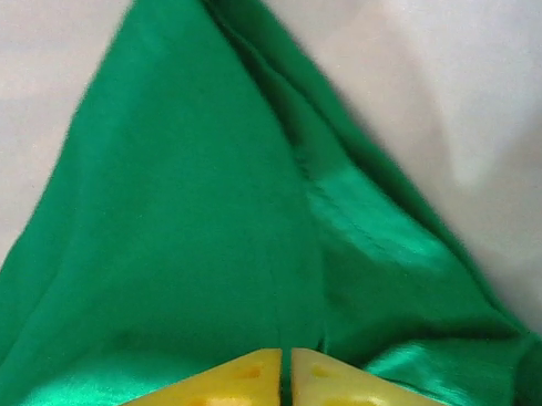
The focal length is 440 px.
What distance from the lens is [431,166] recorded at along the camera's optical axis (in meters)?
0.10

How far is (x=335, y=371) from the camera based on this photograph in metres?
0.08

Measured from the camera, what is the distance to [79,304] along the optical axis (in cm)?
17.5

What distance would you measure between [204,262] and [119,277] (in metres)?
0.04

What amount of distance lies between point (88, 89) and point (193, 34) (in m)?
0.05

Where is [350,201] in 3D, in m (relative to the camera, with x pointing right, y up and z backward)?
(0.020, 0.000, -0.109)

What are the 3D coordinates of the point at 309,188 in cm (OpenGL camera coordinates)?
(1.0, 0.4, -11.3)

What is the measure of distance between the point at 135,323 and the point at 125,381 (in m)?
0.02

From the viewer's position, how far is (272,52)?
110 millimetres

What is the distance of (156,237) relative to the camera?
0.14 m

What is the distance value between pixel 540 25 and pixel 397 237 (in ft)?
0.17

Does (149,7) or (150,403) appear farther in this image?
(149,7)

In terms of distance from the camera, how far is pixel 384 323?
11.3 cm

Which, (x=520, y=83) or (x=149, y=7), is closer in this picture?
(x=520, y=83)

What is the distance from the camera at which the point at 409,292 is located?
0.355 feet

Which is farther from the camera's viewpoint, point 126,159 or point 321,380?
point 126,159

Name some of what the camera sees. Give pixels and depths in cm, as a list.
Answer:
- t-shirt (183, 204): 13.5 cm

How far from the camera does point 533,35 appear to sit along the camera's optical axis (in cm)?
8.2
